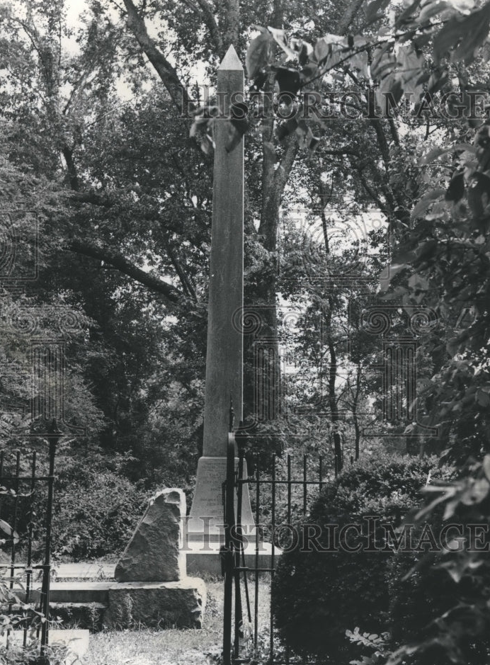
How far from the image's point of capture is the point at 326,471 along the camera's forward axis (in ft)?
56.3

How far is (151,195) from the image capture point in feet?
61.3

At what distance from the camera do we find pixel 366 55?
200cm

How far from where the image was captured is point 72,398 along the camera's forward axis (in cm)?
1520

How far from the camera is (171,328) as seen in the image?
18134 millimetres

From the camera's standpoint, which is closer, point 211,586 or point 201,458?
point 211,586

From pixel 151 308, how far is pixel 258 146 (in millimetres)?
5370

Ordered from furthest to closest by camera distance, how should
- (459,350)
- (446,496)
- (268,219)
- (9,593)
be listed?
(268,219) > (9,593) > (459,350) > (446,496)

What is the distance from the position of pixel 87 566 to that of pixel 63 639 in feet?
12.9

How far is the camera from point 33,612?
469 centimetres

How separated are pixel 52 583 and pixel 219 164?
6324mm

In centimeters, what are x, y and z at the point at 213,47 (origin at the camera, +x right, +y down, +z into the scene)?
(-78, -705, 1946)

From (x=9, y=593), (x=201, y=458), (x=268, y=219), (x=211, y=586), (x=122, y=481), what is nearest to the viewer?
(x=9, y=593)

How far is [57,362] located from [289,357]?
5163 millimetres

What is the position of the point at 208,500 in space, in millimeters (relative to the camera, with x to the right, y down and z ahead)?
(-483, 2224, 10473)

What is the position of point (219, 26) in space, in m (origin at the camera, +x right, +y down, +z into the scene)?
(-0.61, -7.48, 19.21)

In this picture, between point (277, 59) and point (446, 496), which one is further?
point (277, 59)

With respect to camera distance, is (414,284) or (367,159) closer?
(414,284)

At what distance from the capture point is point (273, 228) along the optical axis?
17404mm

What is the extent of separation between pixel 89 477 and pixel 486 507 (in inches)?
463

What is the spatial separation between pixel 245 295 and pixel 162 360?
5.41 m

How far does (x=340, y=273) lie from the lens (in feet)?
57.5

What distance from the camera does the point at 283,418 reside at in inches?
631
